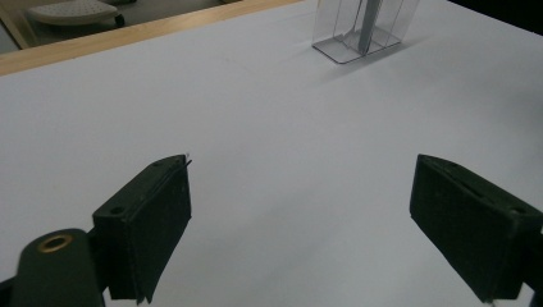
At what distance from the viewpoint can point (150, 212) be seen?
0.228 ft

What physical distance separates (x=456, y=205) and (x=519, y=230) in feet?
0.052

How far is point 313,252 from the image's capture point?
18.8 centimetres

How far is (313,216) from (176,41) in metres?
0.294

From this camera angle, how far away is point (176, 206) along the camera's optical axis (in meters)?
0.085

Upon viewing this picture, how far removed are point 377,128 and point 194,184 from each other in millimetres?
180

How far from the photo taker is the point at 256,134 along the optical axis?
258 millimetres

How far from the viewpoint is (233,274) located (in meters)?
0.176

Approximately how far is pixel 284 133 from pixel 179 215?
183 millimetres

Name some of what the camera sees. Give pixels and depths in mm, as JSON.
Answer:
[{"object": "organiser", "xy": [389, 26], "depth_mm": 348}]

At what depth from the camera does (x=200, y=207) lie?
8.11 inches

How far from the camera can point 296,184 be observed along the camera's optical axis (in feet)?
0.735

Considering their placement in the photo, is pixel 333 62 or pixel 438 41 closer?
pixel 333 62

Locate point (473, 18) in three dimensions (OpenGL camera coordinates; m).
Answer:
(0.342, 0.227, -0.465)

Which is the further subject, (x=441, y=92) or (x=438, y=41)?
(x=438, y=41)

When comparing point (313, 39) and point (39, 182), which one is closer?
point (39, 182)

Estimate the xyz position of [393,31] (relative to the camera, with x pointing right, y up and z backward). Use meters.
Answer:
(0.162, 0.160, -0.362)

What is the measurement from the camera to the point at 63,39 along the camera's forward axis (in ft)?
4.831
